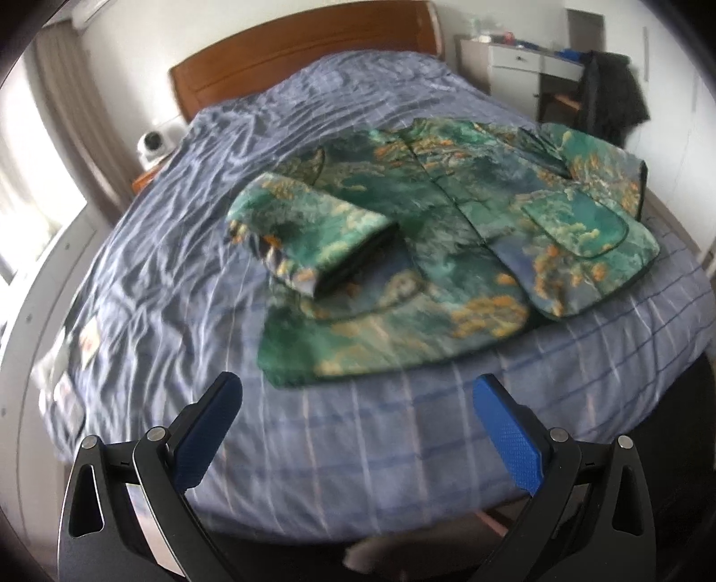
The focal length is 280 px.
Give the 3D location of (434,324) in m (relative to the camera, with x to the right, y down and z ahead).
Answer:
(0.077, 0.025, 0.265)

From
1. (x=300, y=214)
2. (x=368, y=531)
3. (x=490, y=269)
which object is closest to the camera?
(x=368, y=531)

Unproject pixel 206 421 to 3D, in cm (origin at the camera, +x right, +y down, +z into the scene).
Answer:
(-5.2, 4.2, 7.9)

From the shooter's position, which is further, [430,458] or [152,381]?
[152,381]

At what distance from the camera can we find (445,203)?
387 mm

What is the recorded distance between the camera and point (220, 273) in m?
0.403

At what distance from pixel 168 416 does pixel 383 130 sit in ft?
2.360

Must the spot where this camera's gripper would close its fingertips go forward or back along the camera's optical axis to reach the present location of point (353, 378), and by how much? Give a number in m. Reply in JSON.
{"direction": "forward", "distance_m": 0.120}

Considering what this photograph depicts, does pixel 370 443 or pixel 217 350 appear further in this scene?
pixel 217 350

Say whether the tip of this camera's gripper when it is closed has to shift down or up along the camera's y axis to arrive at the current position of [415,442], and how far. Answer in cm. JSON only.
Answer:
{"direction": "down", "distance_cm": 8.8}

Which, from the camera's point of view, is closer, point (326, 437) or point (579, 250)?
point (326, 437)

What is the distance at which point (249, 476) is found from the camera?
0.215 metres

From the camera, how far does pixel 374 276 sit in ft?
1.036

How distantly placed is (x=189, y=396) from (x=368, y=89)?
1.458m

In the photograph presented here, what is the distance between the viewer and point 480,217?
0.350m

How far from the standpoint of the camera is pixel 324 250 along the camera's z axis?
320 mm

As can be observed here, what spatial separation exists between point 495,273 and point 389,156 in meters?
0.353

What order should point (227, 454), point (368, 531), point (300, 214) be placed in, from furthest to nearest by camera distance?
point (300, 214), point (227, 454), point (368, 531)

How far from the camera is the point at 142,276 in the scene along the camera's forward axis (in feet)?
1.484

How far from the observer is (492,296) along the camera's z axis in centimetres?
26.9

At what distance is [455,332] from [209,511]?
0.330 metres

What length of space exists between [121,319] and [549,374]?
2.185 feet

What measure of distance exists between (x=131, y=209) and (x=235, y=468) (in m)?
1.013

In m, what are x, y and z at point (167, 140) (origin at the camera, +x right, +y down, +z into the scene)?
(-1.566, -1.310, 1.606)

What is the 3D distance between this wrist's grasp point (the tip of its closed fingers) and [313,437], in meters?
0.138

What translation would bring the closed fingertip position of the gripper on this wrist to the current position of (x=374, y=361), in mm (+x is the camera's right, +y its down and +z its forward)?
(17, 24, 123)

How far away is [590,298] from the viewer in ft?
0.766
